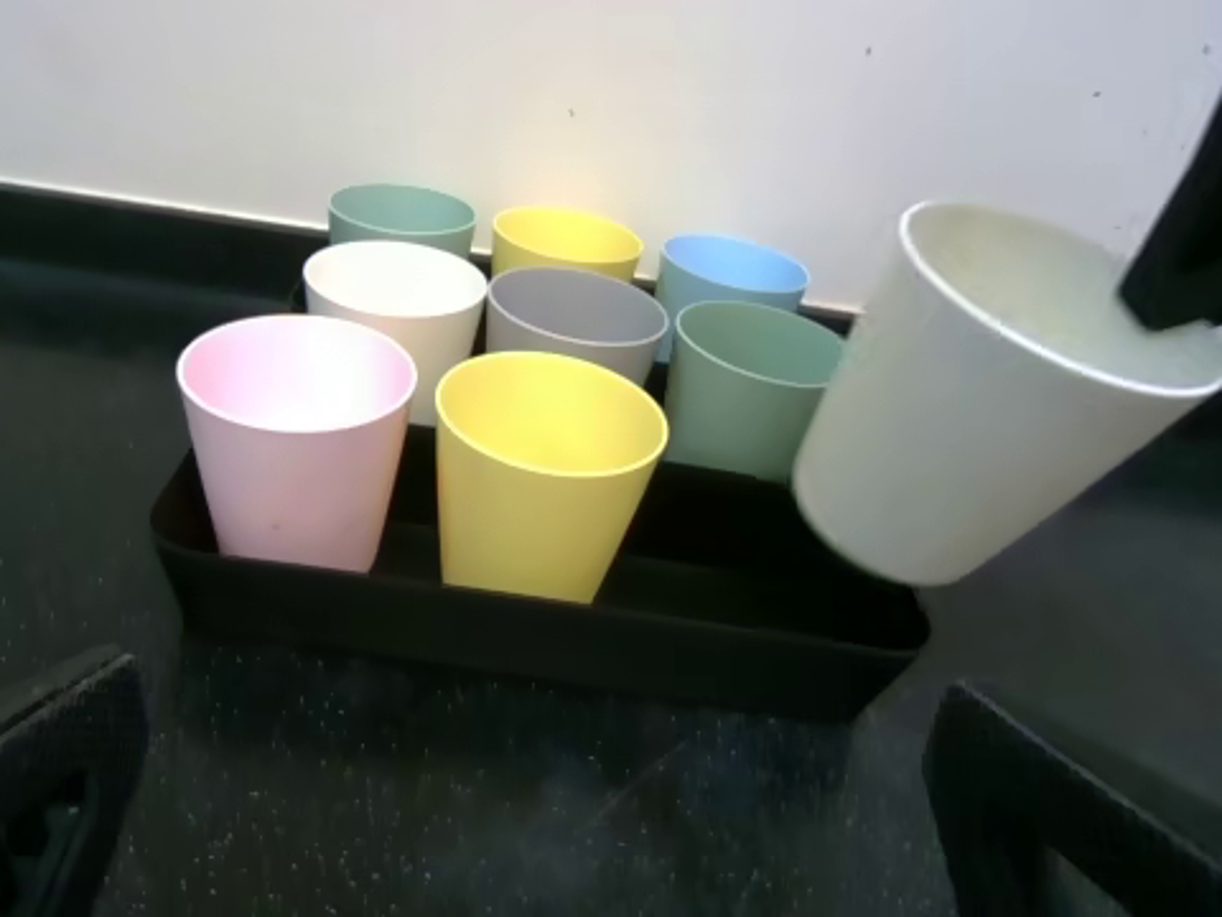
- If I'm looking through this camera, how far away is the pink cup located at x=294, y=380, in m?
- 0.300 metres
- Planning a pinch grasp on the yellow cup located at x=553, y=431: how wide is it, in m?
- 0.065 metres
- Roughly how far is the sage-green cup located at x=729, y=332 from the pink cup located at x=294, y=380 in the actual scene, in m?
- 0.193 metres
- Let me know whether the pink cup located at x=294, y=380 exceeds 0.03 metres in width. Yes or no?
- yes
- quick check: the yellow cup located at x=553, y=431 or the white cup located at x=1006, y=385 closer to cam?
- the white cup
- What's the distance to the black tray located at x=752, y=599 from the camera position, in m?
- 0.337 metres
- Looking at this photo, what's the depth of the sage-green cup located at x=729, y=332, in m?
- 0.369 metres
